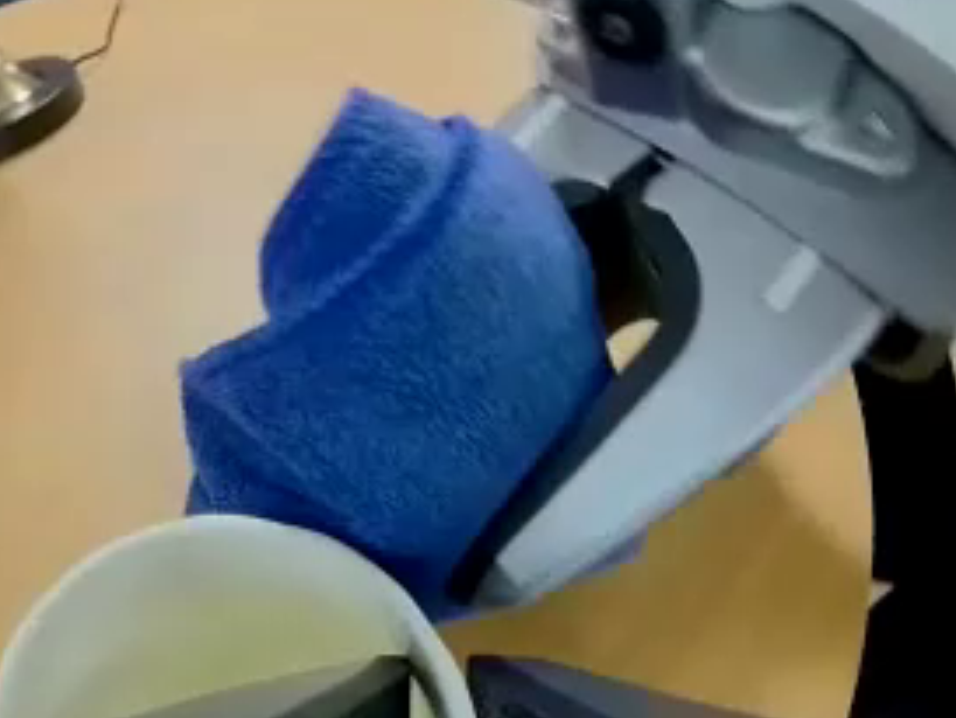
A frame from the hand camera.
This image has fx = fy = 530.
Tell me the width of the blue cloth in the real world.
6 cm
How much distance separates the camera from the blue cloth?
8 cm
